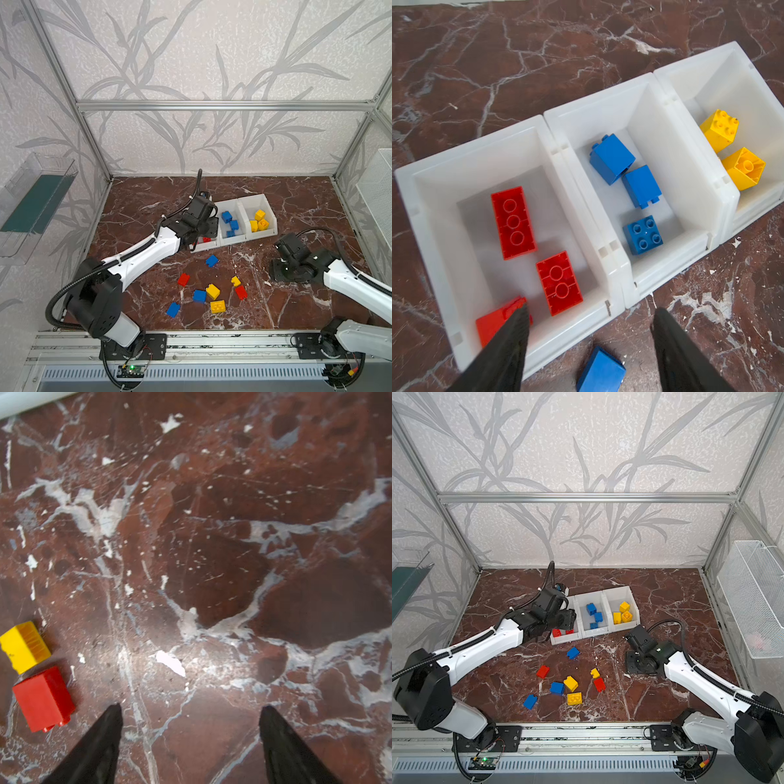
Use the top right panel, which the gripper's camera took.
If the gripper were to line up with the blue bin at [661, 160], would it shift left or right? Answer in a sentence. To reach the blue bin at [661, 160], the hand has to go right.
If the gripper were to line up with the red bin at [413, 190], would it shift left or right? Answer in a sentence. To reach the red bin at [413, 190], the hand has to go left.
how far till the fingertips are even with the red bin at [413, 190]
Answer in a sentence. The forward distance from the fingertips along the approach axis to the red bin at [413, 190] is 8.9 cm.
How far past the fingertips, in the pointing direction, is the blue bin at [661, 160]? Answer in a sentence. Looking down the gripper's axis, the fingertips are behind the blue bin at [661, 160] by 18.1 cm.
